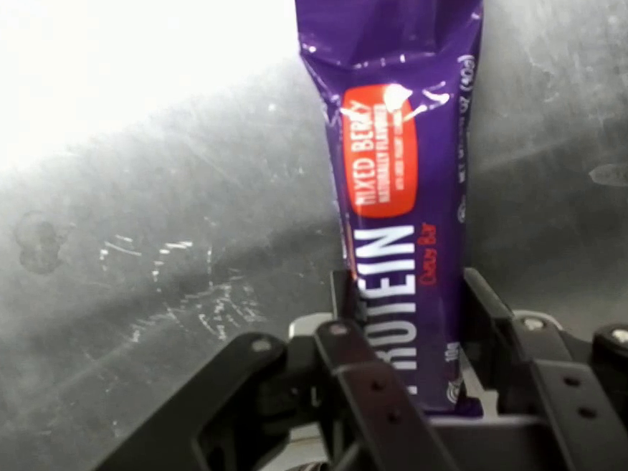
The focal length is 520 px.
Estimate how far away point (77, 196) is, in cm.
18.7
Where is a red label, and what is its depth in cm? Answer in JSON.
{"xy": [380, 132], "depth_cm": 13.5}
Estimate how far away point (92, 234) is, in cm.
19.1
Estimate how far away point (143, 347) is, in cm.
20.1
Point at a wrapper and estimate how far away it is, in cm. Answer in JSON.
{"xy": [389, 43], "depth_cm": 12.9}
